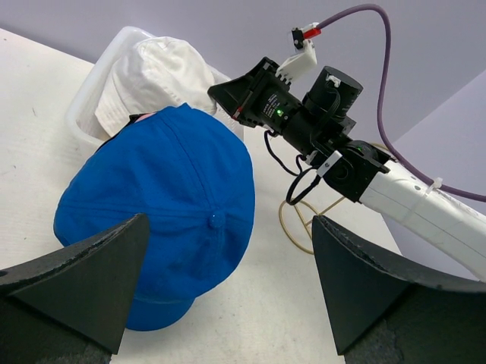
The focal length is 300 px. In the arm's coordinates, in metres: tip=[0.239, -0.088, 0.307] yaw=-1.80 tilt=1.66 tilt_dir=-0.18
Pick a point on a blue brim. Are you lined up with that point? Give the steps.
Blue brim: at (147, 316)
Where the gripper would land if lowered straight down: (98, 358)
Gap right in the picture ≈ 0.030 m
Gap up in the picture ≈ 0.037 m
Picture right, in the arm's axes = (cos(yaw), sin(yaw)) = (cos(-1.80), sin(-1.80)) = (-0.227, -0.974)
Picture up, in the arm's axes = (-sin(yaw), cos(yaw)) = (0.974, -0.227)
Move = gap right × picture right + gap up × picture up = 0.030 × (-0.227, -0.974) + 0.037 × (0.974, -0.227) = (0.029, -0.038) m
New position = tip + move = (0.239, -0.088) + (0.029, -0.038) = (0.268, -0.126) m
Length of the move = √(0.029² + (-0.038)²) = 0.048 m
Lined up (within 0.02 m)? 0.048 ≥ 0.02, so no
